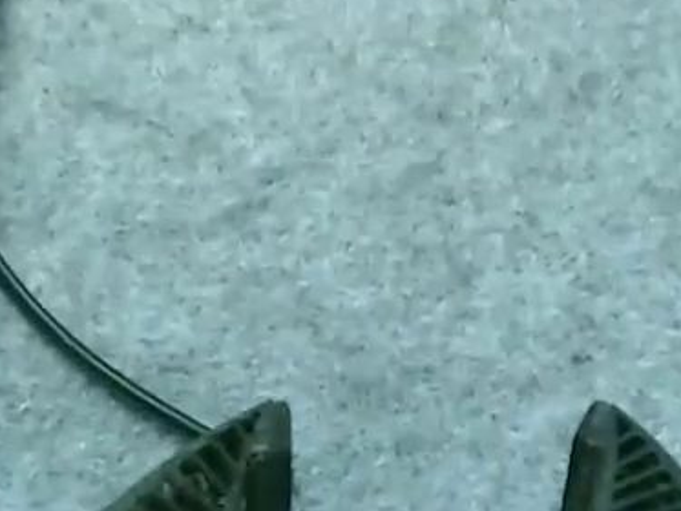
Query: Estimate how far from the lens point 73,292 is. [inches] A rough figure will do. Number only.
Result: 6
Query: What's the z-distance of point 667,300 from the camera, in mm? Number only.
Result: 158
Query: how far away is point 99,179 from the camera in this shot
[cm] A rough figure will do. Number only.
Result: 16
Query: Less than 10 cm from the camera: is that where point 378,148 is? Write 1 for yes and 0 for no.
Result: 0
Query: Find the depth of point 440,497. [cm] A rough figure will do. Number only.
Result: 15
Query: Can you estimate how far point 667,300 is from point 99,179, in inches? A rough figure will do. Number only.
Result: 4
